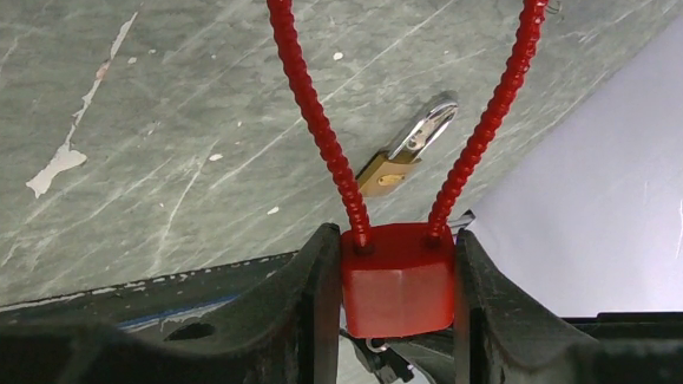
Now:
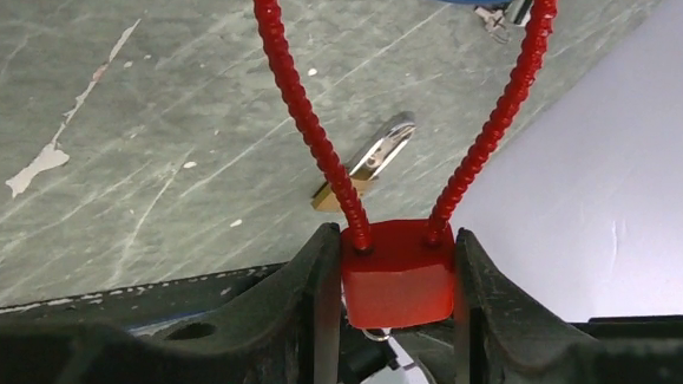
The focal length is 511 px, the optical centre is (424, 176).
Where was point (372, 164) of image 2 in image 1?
[413, 147]
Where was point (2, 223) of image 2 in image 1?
[31, 223]
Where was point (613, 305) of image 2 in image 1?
[679, 291]
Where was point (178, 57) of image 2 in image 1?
[186, 49]
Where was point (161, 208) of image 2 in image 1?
[191, 200]
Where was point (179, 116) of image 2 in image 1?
[197, 110]
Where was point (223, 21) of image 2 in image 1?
[230, 8]
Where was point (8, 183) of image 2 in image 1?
[29, 185]
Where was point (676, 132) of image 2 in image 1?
out of view
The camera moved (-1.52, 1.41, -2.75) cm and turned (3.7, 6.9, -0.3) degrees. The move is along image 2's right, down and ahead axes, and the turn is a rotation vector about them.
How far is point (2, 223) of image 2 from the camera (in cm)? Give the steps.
Match in image 1: (31, 223)
Lens distortion: small
With the camera's turn undone = (31, 223) rotated by (-3.7, -6.9, 0.3) degrees = (-82, 261)
Parallax in x = -82 - 2 = -84 px
Pixels from centre = -82 - 424 = -506 px
Depth = (focal length * move right - pixels from centre * move ahead) / parallax = (511 * (-1.52) - (-506) * (-2.75)) / (-84) = (-776.72 - 1391.5) / (-84) = -2168.22 / (-84) = 25.8 cm
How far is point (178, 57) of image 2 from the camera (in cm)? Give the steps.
Match in image 1: (186, 49)
Lens distortion: small
With the camera's turn undone = (186, 49) rotated by (-3.7, -6.9, 0.3) degrees = (111, 75)
Parallax in x = 111 - 178 = -67 px
Pixels from centre = 111 - 424 = -313 px
Depth = (focal length * move right - pixels from centre * move ahead) / parallax = (511 * (-1.52) - (-313) * (-2.75)) / (-67) = (-776.72 - 860.75) / (-67) = -1637.47 / (-67) = 24.4 cm
